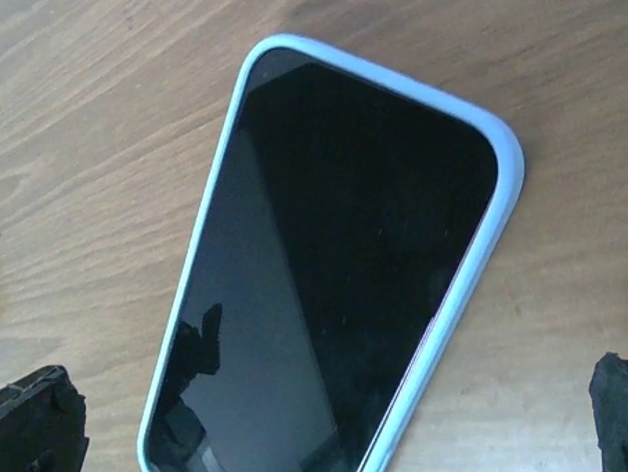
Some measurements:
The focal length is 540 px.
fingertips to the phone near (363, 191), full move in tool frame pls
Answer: 0.006 metres right, 0.021 metres up, 0.040 metres forward
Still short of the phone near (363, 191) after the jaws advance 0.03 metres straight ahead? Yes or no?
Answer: Yes
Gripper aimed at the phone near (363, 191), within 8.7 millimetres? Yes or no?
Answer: No
